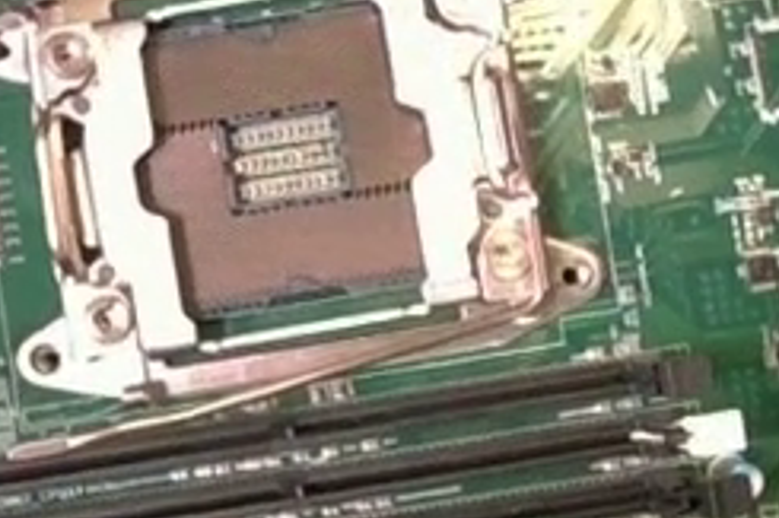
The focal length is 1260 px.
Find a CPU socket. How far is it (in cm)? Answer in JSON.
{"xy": [284, 157], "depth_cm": 22.1}
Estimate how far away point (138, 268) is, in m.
0.217
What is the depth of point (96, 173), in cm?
21.9
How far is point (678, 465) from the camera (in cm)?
21.0
